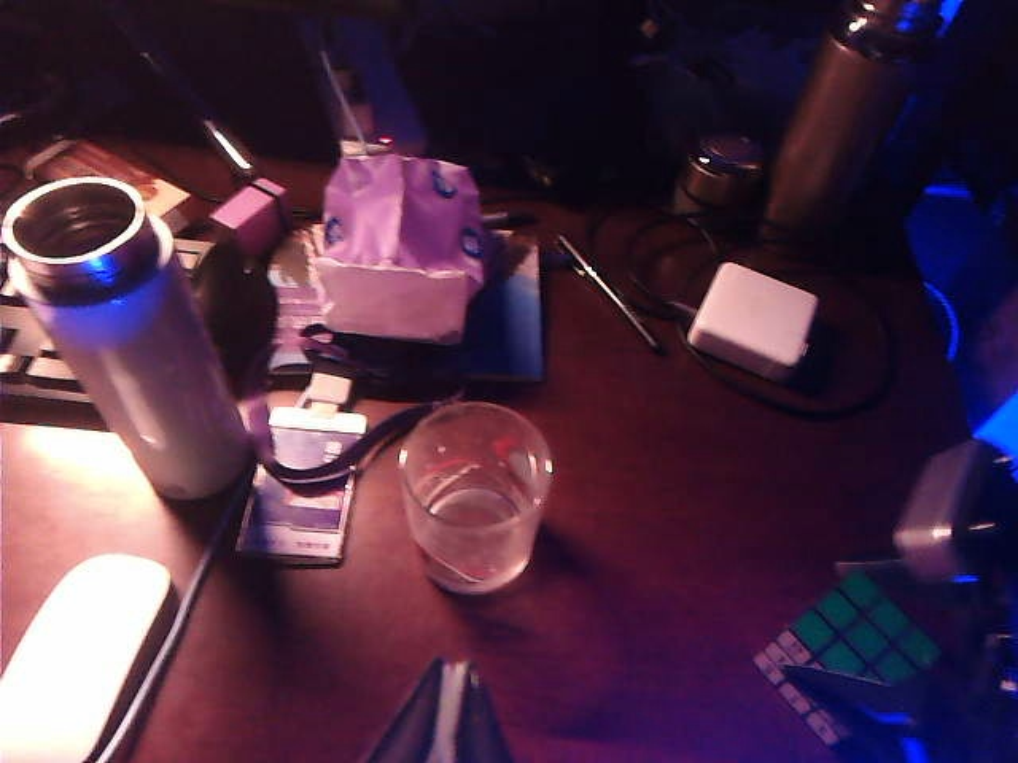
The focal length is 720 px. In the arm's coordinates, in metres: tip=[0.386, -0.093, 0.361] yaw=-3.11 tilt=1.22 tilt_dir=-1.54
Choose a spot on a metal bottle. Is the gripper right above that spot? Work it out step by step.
Metal bottle: at (97, 271)
Spot straight below the gripper: below the image
Offset right in the image ≈ -0.168 m
Offset up in the image ≈ 0.196 m
Image right, in the arm's axes = (cos(yaw), sin(yaw)) = (cos(-3.11), sin(-3.11)) = (-1.000, -0.032)
Image up, in the arm's axes = (-sin(yaw), cos(yaw)) = (0.032, -1.000)
Move = offset right * image right + offset up * image up = -0.168 * (-1.000, -0.032) + 0.196 * (0.032, -1.000) = (0.174, -0.191) m
New position = tip + move = (0.386, -0.093) + (0.174, -0.191) = (0.560, -0.284) m
Distance to move = sqrt(0.174^2 + (-0.191)^2) = 0.258 m
Lined up (within 0.02 m)? 0.258 >= 0.02, so no
